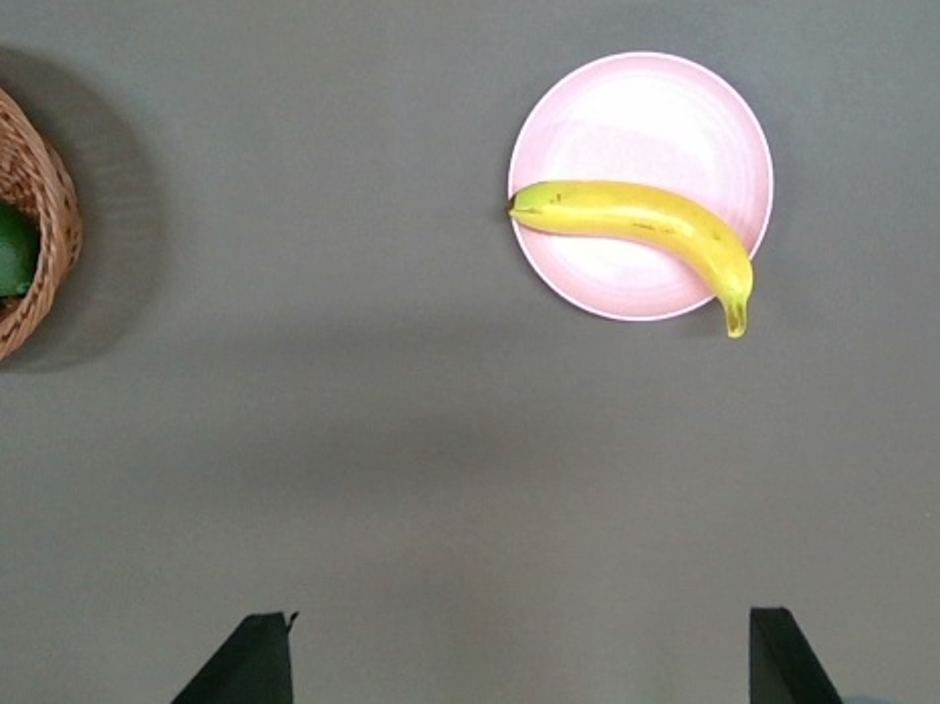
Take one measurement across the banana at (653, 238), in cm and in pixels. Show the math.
Physical size ≈ 16.9 cm
Endpoints: (545, 181), (750, 289)
Apparent size = √((750 - 545)² + (289 - 181)²) = 232 px
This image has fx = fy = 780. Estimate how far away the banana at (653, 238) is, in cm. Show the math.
Depth = focal length · physical size / apparent size = 780 · 16.9 / 232 = 56.8 cm
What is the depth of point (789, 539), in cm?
66.2
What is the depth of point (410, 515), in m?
0.657
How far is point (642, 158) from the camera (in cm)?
59.5
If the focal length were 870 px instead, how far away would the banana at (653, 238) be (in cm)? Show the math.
Depth = focal length · physical size / apparent size = 870 · 16.9 / 232 = 63.4 cm
